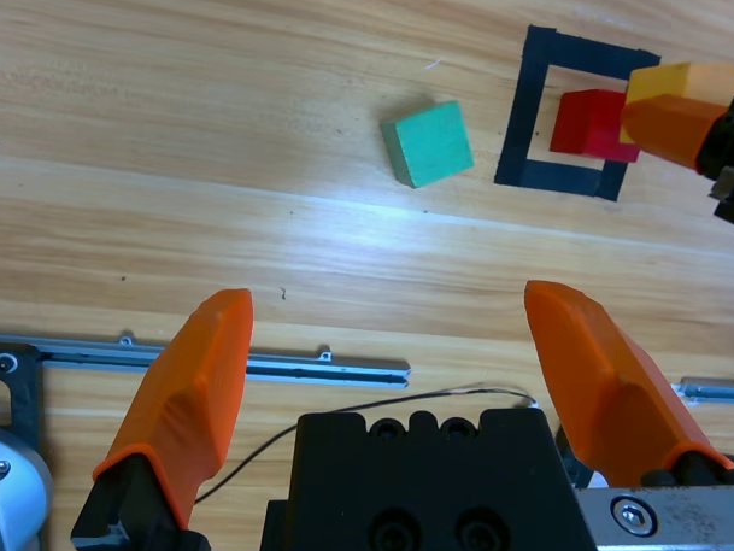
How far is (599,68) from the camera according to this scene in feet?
1.063

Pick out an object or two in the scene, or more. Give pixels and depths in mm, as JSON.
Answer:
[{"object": "rectangle", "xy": [520, 117], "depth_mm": 324}, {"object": "yellow cube", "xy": [687, 81], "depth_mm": 245}, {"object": "red cube", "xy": [588, 121], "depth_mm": 289}, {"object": "green cube", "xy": [429, 144], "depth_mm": 277}]

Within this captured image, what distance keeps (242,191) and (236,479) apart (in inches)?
8.83

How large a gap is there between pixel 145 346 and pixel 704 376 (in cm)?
47.0

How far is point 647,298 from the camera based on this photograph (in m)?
0.389

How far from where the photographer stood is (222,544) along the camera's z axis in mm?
384

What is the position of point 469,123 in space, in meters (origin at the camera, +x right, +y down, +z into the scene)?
(0.069, -0.102, 0.319)

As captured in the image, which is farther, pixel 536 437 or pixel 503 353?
pixel 503 353

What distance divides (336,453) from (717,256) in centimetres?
43.9

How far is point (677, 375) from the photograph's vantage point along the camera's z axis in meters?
0.420

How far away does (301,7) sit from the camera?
280 mm

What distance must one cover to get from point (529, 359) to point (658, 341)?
11.9 cm

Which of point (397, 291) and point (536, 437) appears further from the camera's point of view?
point (397, 291)

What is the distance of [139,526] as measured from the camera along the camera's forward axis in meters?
0.076

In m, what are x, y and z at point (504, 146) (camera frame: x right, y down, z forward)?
(0.095, -0.089, 0.328)

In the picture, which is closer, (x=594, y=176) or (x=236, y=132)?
(x=236, y=132)

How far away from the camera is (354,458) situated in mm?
64

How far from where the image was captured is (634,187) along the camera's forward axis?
14.02 inches
